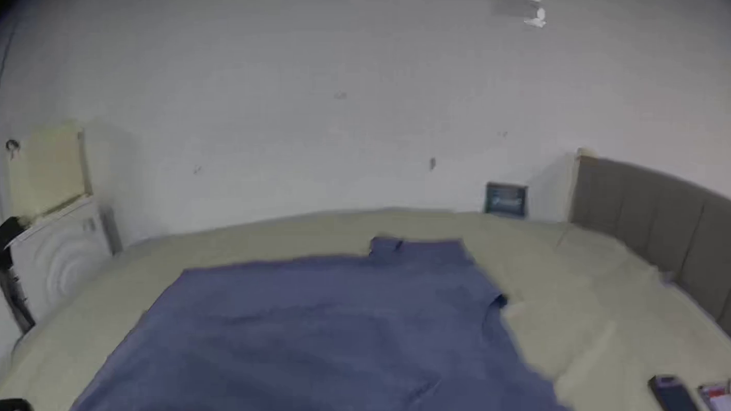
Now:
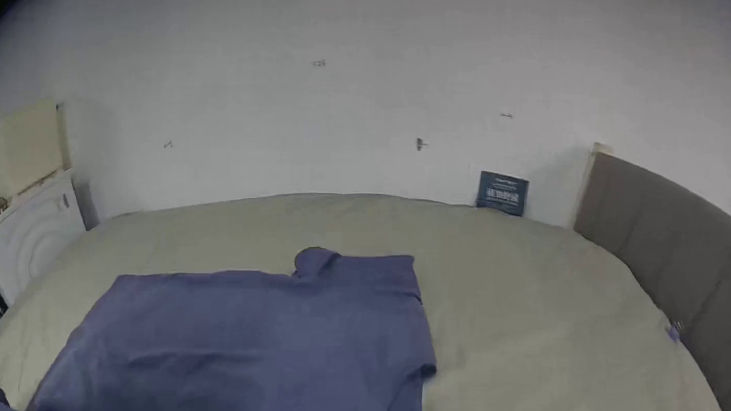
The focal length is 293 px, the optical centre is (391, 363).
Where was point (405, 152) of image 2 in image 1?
[418, 172]
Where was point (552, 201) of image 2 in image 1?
[549, 201]
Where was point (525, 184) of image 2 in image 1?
[525, 189]
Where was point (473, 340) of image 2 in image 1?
[523, 287]
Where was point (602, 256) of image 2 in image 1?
[599, 237]
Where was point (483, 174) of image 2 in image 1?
[489, 185]
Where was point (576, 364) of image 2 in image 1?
[600, 298]
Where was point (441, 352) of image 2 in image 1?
[505, 294]
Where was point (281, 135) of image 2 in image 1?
[309, 159]
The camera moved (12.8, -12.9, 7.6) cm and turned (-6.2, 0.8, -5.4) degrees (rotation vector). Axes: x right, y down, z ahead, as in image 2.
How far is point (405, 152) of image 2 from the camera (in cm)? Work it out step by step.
In image 1: (418, 172)
Lens distortion: too large to triangulate
Depth by eye ≈ 80.6 cm
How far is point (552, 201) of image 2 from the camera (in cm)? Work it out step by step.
In image 1: (549, 201)
Lens distortion: too large to triangulate
Depth by eye ≈ 86.4 cm
